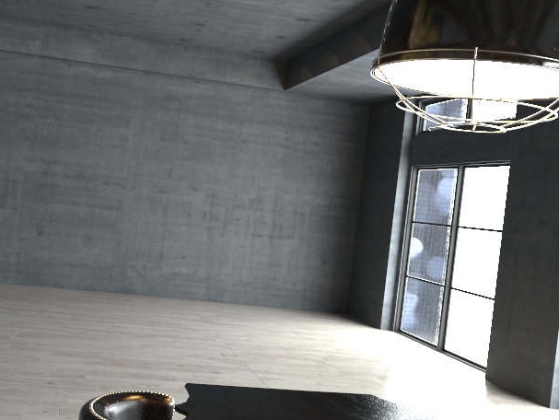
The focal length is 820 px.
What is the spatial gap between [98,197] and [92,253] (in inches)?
37.8

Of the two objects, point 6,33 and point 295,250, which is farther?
point 295,250

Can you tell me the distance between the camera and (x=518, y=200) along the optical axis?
9.72 metres

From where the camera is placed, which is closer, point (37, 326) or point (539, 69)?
point (539, 69)

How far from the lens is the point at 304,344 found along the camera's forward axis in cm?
1091

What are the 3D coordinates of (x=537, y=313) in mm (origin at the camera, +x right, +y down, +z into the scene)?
(2809, 1132, 9103)

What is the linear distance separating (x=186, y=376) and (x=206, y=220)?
250 inches

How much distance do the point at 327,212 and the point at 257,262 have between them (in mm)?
1563

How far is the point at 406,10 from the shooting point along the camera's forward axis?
88.9 inches

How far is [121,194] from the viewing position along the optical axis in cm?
1381

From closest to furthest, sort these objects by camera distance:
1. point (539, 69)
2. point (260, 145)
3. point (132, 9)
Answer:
point (539, 69), point (132, 9), point (260, 145)

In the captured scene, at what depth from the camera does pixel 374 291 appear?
45.0 ft

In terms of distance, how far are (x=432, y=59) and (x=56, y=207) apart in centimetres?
1213

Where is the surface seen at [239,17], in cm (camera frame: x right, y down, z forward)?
(-55, -268, 1133)

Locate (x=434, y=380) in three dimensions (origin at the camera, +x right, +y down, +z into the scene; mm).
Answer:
(1757, 1947, 9431)

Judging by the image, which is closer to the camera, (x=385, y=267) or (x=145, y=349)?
(x=145, y=349)

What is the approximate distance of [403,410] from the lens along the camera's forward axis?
11.9 ft

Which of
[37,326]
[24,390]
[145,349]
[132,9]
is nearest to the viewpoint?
[24,390]

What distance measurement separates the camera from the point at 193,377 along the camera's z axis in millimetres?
8023

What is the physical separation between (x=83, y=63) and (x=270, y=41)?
3.25 m

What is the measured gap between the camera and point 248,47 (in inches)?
529

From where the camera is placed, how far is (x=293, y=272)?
14.6 metres

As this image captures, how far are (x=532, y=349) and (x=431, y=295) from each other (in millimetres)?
3221
